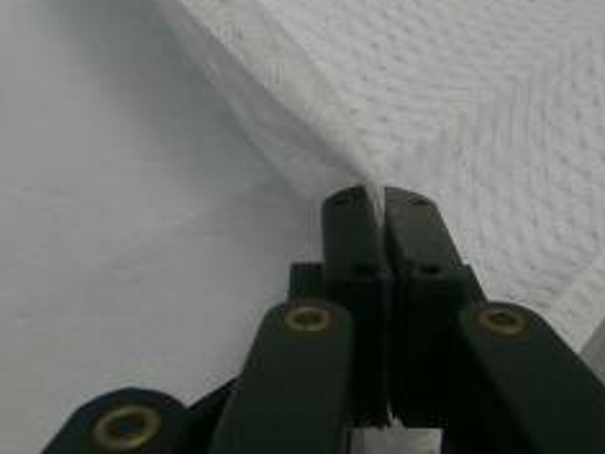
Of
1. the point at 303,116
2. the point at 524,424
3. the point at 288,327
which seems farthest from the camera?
the point at 303,116

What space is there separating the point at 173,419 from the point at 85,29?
123 millimetres

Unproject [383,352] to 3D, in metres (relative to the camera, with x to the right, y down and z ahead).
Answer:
(0.013, 0.020, 0.088)

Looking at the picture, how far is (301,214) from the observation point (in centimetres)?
14.8

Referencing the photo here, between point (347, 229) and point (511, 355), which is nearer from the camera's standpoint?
point (511, 355)

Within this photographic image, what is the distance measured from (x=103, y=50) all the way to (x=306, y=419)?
125 millimetres

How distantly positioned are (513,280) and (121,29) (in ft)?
0.418

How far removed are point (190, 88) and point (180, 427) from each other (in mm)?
107

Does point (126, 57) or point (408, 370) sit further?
point (126, 57)

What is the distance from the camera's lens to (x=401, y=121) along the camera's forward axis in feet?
0.538

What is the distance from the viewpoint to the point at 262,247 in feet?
0.460

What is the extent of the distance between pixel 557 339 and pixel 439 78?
4.67 inches

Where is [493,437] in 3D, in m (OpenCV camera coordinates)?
(0.023, 0.025, 0.064)

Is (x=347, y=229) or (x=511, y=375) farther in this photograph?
(x=347, y=229)

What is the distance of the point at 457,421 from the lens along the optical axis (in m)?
0.079

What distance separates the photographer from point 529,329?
74 millimetres

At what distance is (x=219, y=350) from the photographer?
0.441 ft

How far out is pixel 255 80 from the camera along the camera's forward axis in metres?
0.135

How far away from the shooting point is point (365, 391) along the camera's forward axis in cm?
8.9

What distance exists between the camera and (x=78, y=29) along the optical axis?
0.497 ft

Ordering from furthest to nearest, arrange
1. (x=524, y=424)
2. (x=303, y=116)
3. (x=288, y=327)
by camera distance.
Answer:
(x=303, y=116)
(x=288, y=327)
(x=524, y=424)

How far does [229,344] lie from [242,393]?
0.073m

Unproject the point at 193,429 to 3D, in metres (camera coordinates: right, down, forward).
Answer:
(-0.012, 0.023, 0.064)
